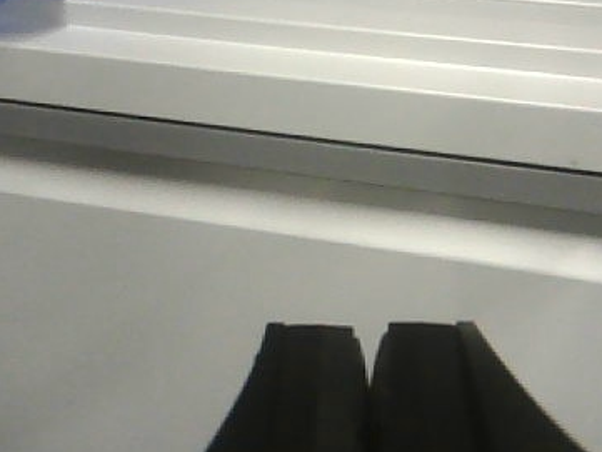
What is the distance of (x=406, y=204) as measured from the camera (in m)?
0.305

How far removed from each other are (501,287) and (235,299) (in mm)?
111

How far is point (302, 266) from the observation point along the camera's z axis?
0.329 metres

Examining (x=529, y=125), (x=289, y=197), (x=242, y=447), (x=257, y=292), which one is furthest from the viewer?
(x=257, y=292)

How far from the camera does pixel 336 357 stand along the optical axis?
4.13 inches

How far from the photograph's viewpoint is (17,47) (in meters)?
0.313

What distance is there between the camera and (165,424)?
41.1 centimetres

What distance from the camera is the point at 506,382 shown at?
0.317ft

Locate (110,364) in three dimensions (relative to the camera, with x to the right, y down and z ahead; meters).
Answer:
(-0.088, 0.064, 0.401)

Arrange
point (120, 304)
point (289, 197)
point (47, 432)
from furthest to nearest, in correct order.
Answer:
point (47, 432), point (120, 304), point (289, 197)

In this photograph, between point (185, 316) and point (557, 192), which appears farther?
point (185, 316)

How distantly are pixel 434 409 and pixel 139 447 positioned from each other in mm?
358

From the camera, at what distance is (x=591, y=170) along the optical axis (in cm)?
27.0

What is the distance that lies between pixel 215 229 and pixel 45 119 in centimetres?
8.0

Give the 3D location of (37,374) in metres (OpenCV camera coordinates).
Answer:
(-0.128, 0.072, 0.424)

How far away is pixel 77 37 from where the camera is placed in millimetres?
308

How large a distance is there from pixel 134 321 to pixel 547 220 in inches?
7.44

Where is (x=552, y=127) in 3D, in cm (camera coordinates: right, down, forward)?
(8.2, -3.2, 26.3)

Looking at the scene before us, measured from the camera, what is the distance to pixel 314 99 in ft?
0.934

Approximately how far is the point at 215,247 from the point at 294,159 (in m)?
0.056

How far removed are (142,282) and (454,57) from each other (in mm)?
170

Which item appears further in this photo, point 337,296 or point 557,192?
point 337,296

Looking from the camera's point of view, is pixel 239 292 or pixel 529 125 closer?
pixel 529 125
